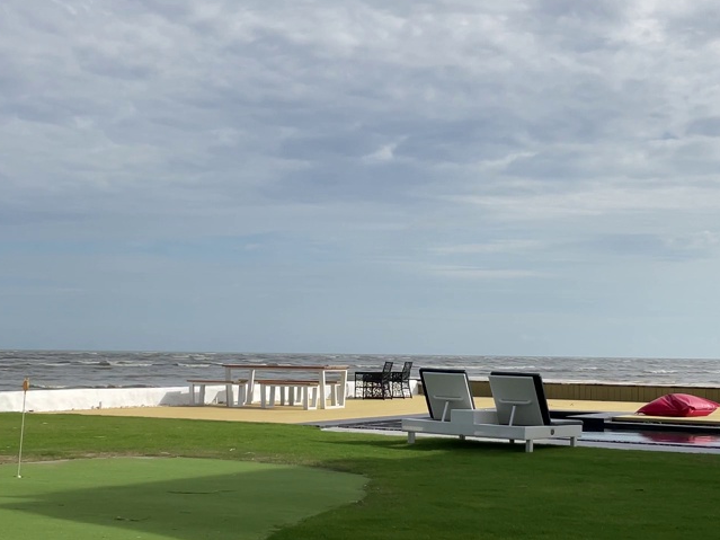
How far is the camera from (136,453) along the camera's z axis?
39.2 feet

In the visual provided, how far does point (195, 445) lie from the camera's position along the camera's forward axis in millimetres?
13004

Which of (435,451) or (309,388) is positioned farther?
(309,388)

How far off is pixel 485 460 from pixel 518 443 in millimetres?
2139

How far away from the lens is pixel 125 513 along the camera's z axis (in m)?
7.56

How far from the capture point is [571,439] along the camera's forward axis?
13.5m

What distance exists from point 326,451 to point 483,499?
4.10 metres

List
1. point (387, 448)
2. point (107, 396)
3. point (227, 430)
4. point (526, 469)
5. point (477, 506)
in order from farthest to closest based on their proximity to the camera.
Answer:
point (107, 396), point (227, 430), point (387, 448), point (526, 469), point (477, 506)

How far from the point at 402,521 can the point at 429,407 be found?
23.0ft

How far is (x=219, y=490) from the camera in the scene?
8914mm

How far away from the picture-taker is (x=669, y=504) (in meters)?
8.50

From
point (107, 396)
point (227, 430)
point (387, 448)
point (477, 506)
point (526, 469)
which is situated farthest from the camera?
point (107, 396)

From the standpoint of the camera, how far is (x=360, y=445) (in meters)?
13.4

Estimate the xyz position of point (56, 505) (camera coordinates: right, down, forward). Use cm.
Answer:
(-205, 159, 783)

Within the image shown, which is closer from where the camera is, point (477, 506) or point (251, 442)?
point (477, 506)

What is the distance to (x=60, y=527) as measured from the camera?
6.87 m

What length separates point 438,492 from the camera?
29.7 feet

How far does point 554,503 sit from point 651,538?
163cm

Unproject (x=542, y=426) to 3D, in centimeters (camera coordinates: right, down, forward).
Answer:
(209, 180, 1329)

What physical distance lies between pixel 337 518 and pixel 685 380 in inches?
1791

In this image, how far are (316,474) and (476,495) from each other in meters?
1.91

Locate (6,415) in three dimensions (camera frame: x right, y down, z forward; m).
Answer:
(-5.62, 2.31, 18.47)

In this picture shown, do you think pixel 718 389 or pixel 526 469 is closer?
pixel 526 469
